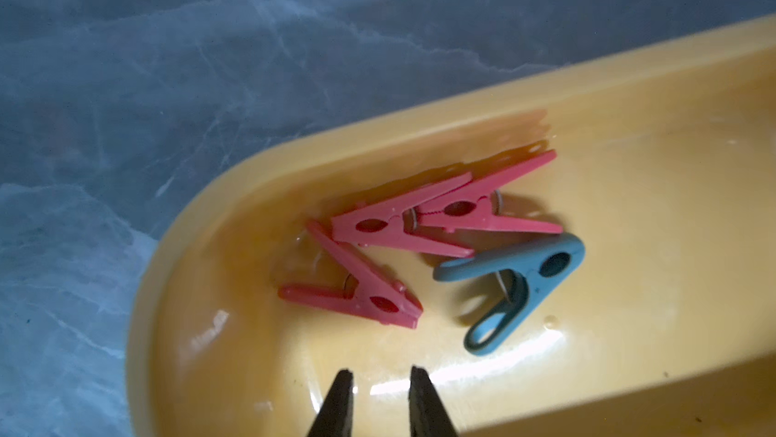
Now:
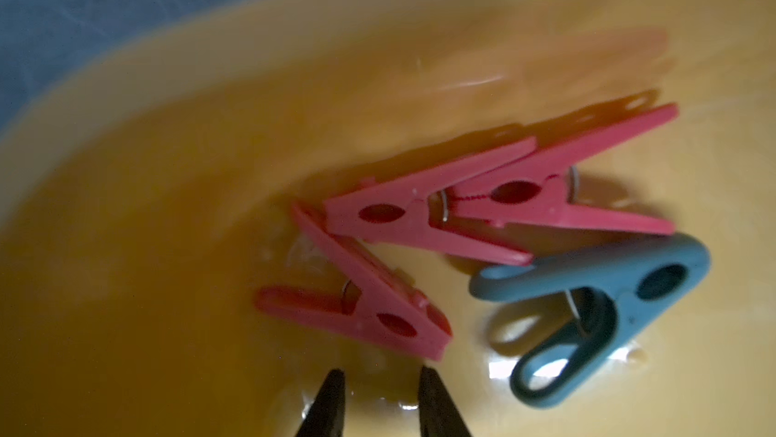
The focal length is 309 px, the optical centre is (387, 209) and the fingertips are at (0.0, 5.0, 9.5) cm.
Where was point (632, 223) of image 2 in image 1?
[535, 226]
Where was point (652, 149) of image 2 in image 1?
[547, 177]
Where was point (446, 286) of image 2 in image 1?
[418, 274]
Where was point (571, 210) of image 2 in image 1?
[496, 219]
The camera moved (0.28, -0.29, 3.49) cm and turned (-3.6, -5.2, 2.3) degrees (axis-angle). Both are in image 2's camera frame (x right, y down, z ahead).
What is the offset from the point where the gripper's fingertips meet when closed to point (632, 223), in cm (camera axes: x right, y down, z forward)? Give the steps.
Same point in image 1: (535, 226)
Lens distortion: small
With the camera's turn undone = (535, 226) rotated by (3.6, 5.2, -2.3) degrees = (571, 200)
Shift in x = 571 - 632 = -61 px
Pixels from centre = 571 - 387 = 184 px
Depth = (focal length * move right - pixels from centre * move ahead) / shift = (309 * 0.28 - 184 * 3.49) / (-61) = (86.52 - 642.16) / (-61) = -555.64 / (-61) = 9.1 cm
Right of the camera = (x - centre x) * depth / focal length = (632 - 387) * 9.1 / 309 = 7.2 cm
Down from the camera = (y - centre y) * depth / focal length = (223 - 209) * 9.1 / 309 = 0.4 cm
From the fingertips = (right, down, depth) - fingertips = (7.2, 0.4, 9.1) - (0.0, 5.0, 9.5) = (7.2, -4.6, -0.4) cm
Is that point where the fingertips would close? no
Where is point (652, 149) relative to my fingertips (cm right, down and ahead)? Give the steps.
Same point in image 1: (547, 177)
Lens distortion: small
With the camera's turn undone = (547, 177) rotated by (3.6, 5.2, -2.3) degrees = (584, 148)
Shift in x = 584 - 652 = -68 px
Pixels from centre = 584 - 387 = 197 px
Depth = (focal length * move right - pixels from centre * move ahead) / shift = (309 * 0.28 - 197 * 3.49) / (-68) = (86.52 - 687.53) / (-68) = -601.01 / (-68) = 8.8 cm
Right of the camera = (x - centre x) * depth / focal length = (652 - 387) * 8.8 / 309 = 7.5 cm
Down from the camera = (y - centre y) * depth / focal length = (149 - 209) * 8.8 / 309 = -1.7 cm
From the fingertips = (right, down, depth) - fingertips = (7.5, -1.7, 8.8) - (0.0, 5.0, 9.5) = (7.5, -6.7, -0.7) cm
Is that point where the fingertips would close? no
